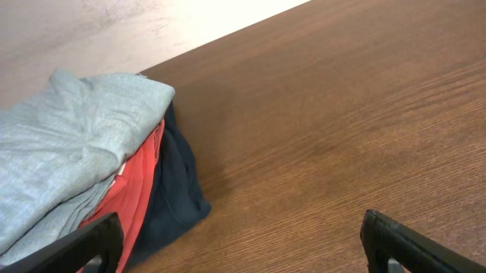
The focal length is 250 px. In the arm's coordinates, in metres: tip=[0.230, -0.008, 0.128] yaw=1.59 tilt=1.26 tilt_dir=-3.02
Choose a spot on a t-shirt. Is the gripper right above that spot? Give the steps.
T-shirt: pixel (69, 144)
Going straight down, the gripper lands: below the image
Gap right in the image ≈ -0.170 m
Gap up in the image ≈ 0.106 m
Image right, in the arm's axes = (cos(yaw), sin(yaw)) = (cos(1.59), sin(1.59)) = (-0.019, 1.000)
Image up, in the arm's axes = (-sin(yaw), cos(yaw)) = (-1.000, -0.019)
Move = gap right × image right + gap up × image up = -0.170 × (-0.019, 1.000) + 0.106 × (-1.000, -0.019) = (-0.103, -0.172) m
New position = tip + move = (0.230, -0.008) + (-0.103, -0.172) = (0.127, -0.180) m
Length of the move = √((-0.103)² + (-0.172)²) = 0.200 m
Lined up (within 0.02 m)? 0.200 ≥ 0.02, so no
